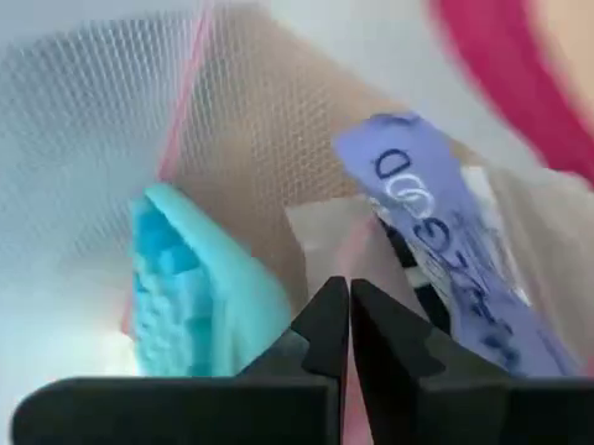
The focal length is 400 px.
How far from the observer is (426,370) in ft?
0.191

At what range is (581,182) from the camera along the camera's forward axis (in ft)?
0.466

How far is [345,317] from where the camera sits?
0.081m

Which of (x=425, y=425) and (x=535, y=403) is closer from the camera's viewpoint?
(x=535, y=403)

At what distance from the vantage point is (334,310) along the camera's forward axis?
8.2cm

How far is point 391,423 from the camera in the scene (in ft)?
0.226

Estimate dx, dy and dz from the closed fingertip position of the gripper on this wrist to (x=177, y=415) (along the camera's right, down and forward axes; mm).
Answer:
(-25, -3, -74)

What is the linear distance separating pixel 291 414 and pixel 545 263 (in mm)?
140

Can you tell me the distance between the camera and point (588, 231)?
137 millimetres

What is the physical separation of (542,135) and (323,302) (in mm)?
123

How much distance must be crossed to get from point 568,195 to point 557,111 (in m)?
0.035

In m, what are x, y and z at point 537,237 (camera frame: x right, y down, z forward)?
(0.089, 0.006, 0.143)

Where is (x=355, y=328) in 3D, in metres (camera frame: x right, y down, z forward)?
(0.014, 0.024, 0.091)

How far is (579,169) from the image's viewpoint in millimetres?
143

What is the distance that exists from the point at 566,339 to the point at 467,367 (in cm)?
10.3

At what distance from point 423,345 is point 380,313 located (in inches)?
0.58

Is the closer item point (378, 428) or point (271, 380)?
point (271, 380)

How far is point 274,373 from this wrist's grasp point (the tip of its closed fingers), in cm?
5.4

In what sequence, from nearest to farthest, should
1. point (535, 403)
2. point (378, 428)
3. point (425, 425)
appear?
1. point (535, 403)
2. point (425, 425)
3. point (378, 428)

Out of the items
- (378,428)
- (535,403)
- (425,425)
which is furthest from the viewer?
(378,428)

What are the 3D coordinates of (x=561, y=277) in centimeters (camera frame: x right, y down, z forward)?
(9.5, 2.0, 13.8)

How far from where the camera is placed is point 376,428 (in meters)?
0.080

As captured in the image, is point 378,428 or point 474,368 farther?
point 378,428

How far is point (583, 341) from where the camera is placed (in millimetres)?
131
